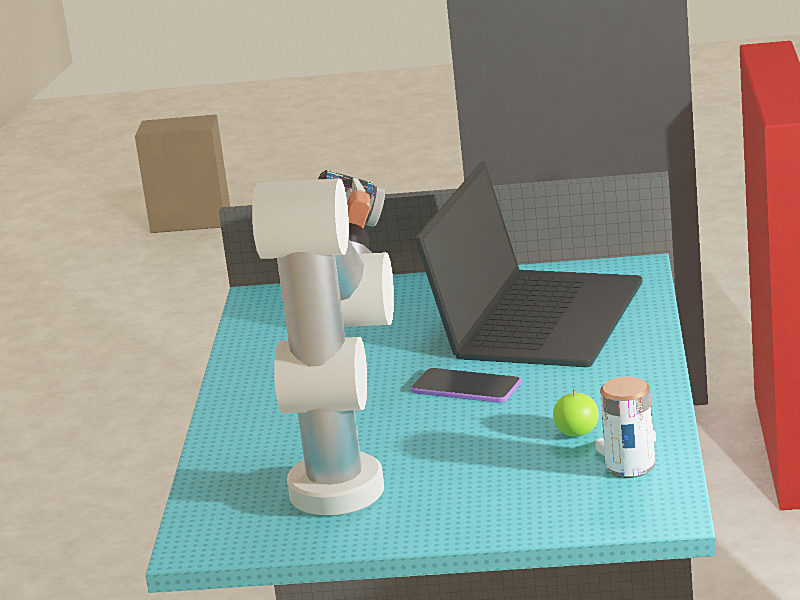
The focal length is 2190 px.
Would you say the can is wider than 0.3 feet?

no

